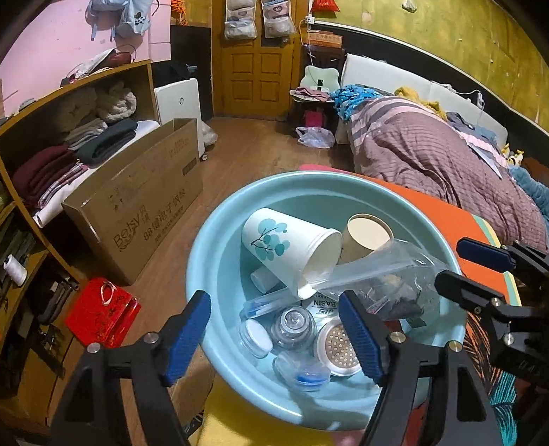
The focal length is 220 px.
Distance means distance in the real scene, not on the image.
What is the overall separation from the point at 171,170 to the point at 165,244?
35.9 cm

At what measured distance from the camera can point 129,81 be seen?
72.6cm

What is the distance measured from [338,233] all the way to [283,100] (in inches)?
94.00

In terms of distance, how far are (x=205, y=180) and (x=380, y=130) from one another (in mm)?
1093

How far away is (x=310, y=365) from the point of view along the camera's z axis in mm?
166

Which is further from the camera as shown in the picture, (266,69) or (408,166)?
(266,69)

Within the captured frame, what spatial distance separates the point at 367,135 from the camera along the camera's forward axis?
0.774m

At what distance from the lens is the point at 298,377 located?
0.487 feet

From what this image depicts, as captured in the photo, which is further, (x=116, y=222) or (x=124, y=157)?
(x=124, y=157)

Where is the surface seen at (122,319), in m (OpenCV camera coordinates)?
(-0.585, 0.362, 0.615)

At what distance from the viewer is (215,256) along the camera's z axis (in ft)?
0.622

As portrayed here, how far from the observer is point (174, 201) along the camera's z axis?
3.277 feet

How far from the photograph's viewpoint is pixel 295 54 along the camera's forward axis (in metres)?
1.721

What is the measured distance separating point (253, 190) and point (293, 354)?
0.177m

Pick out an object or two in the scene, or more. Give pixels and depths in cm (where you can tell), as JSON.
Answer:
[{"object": "brown paper cup", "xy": [368, 236], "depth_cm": 20.3}, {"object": "cardboard box", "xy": [136, 212], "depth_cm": 73.8}, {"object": "bed", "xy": [435, 159], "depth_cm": 57.3}, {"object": "light blue basin", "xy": [206, 261], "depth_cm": 17.3}, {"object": "clear plastic bag", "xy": [389, 279]}, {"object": "round compact", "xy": [338, 345], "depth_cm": 17.7}]

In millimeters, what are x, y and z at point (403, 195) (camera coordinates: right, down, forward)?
(288, -67, 419)

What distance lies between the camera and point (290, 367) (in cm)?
16.2

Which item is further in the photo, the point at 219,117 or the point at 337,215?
the point at 219,117
